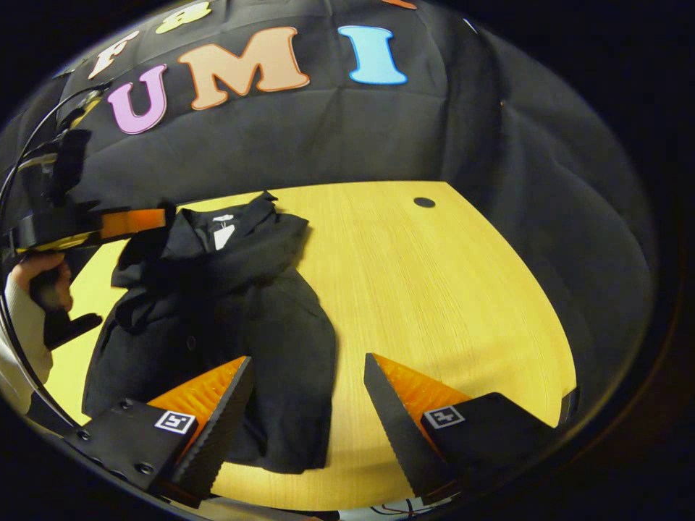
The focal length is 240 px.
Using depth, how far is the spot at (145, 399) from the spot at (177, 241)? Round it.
38 cm.

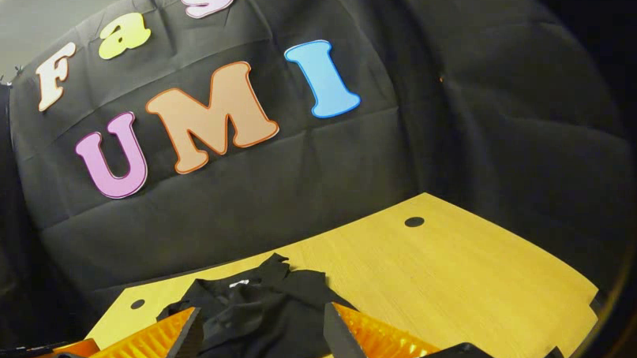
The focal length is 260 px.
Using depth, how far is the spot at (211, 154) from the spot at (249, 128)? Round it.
16 cm.

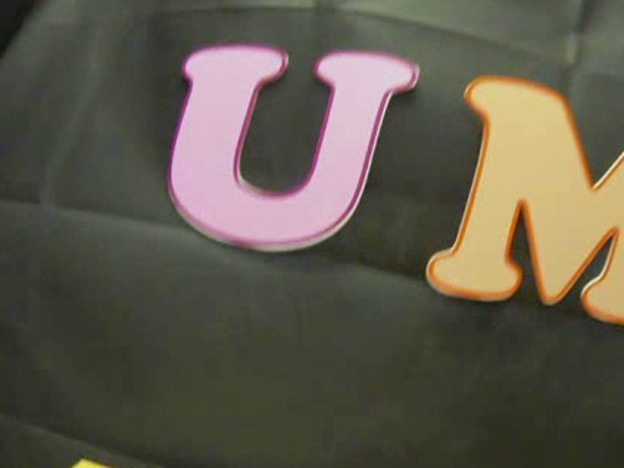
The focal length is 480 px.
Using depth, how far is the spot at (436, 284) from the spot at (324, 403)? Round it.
20 cm.

